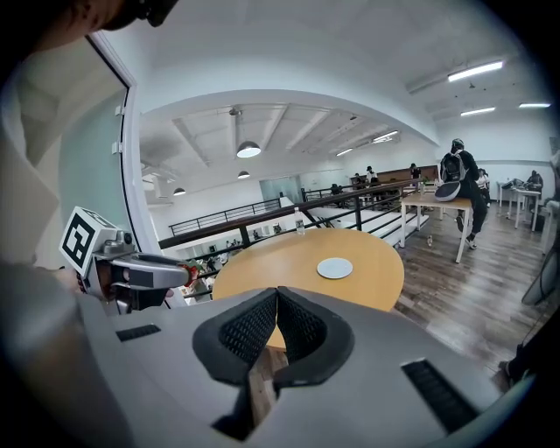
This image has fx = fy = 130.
[request] Camera-to-surface at 164,187 range? Answer in cm.
[reply] About 519.7 cm.
[request] Estimate how far from the lens the plate @ 334,267 is. Answer in cm.
[reply] The plate @ 334,267 sits about 55.5 cm away.
[request] Give me the depth of the surface at 295,161. Answer in cm.
[reply] About 698.1 cm from the camera.
[request] In this picture, how far from the camera is the surface at 395,290? Answer in cm.
[reply] Approximately 32.6 cm.
[request] Is the gap between the camera and the surface at 359,275 smaller than 79 cm?
[reply] yep
[request] What is the distance between the camera and the surface at 389,299? Answer in cm.
[reply] Somewhere near 30.8 cm.
[request] Depth to the surface at 328,269, please. Answer in cm.
[reply] It's 55.1 cm away.
